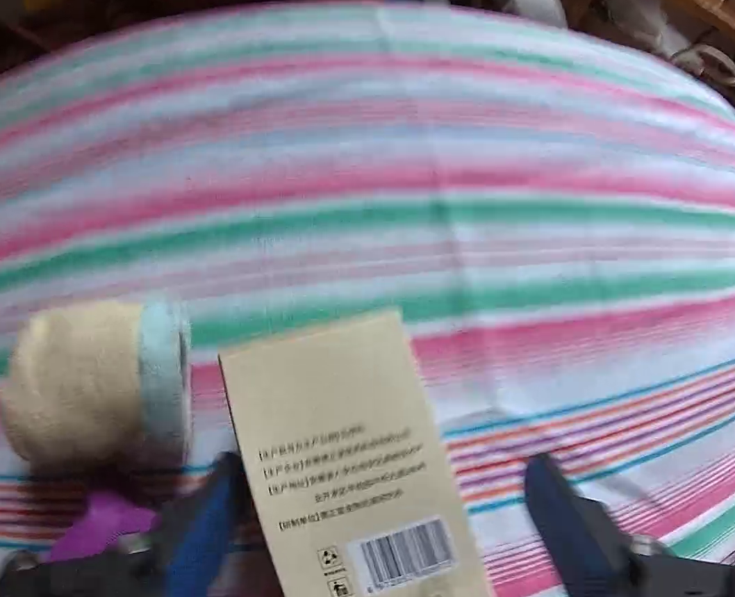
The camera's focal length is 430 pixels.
Operator: At what distance from the camera does the point at (x=318, y=407) appear? Answer in mm. A rough figure will do.
Robot: Somewhere near 99 mm.
Operator: At what distance from the camera does the point at (x=626, y=447) appear? Answer in mm. A rough figure will do.
Robot: Somewhere near 150 mm.
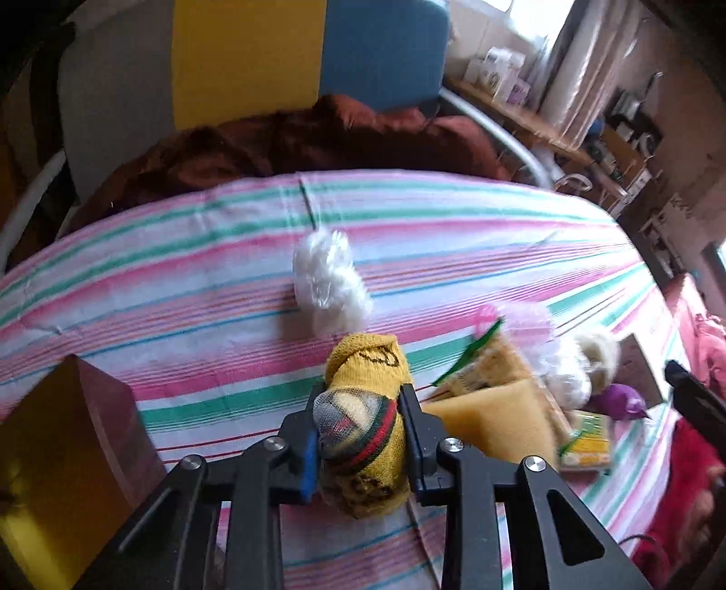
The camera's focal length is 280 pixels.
Operator: At what distance from the camera does the point at (x=233, y=392) appear? Answer in mm. A rough figure will do.
Robot: Somewhere near 146 mm.
Operator: At what distance from the camera does the point at (x=499, y=489) appear? Answer in mm. A rough figure will do.
Robot: Somewhere near 63 mm.
